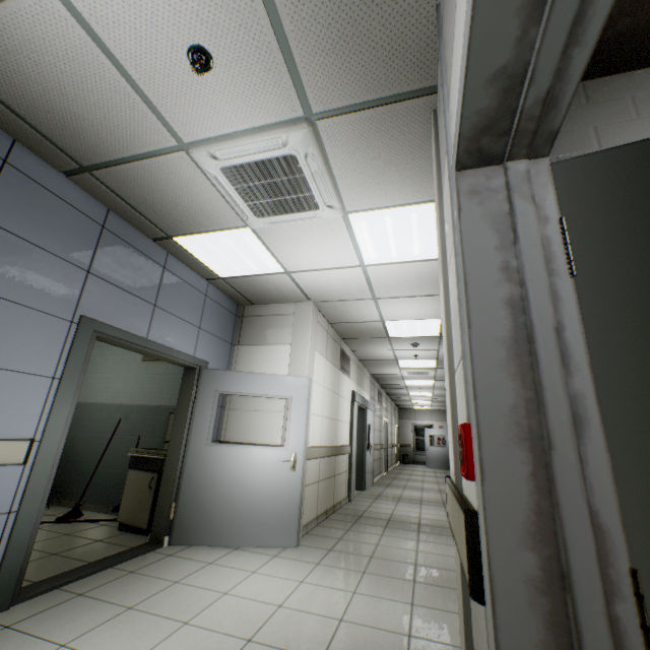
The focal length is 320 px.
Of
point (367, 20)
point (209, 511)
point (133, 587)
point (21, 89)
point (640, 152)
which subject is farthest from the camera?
point (209, 511)

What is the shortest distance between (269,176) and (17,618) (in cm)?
361

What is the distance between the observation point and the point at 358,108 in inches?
82.1

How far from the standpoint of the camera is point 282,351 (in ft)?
16.4

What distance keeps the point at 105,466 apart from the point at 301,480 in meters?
3.39

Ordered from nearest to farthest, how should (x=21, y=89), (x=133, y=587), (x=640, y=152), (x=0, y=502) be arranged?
(x=640, y=152), (x=21, y=89), (x=0, y=502), (x=133, y=587)

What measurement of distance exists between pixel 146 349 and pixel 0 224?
1.62 meters

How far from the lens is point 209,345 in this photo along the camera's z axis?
465 centimetres

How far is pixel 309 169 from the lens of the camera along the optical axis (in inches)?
98.3

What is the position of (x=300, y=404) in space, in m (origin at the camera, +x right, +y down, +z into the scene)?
(-0.33, 1.07, 4.37)

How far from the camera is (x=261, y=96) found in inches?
80.4

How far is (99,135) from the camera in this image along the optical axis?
239cm

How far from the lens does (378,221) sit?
3.14 meters

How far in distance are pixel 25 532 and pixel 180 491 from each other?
1570mm

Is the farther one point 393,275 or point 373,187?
point 393,275

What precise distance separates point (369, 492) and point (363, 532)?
3928 mm

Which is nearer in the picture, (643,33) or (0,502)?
(643,33)

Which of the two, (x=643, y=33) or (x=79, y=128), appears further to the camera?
(x=79, y=128)

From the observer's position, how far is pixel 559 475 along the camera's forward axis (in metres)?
0.66

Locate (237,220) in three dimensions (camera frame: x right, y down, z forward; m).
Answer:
(-0.88, -1.05, 3.27)

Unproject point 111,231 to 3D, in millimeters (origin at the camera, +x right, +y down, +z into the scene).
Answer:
(-2120, -932, 3223)

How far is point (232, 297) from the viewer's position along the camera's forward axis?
16.9 feet

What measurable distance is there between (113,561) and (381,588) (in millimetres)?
2589
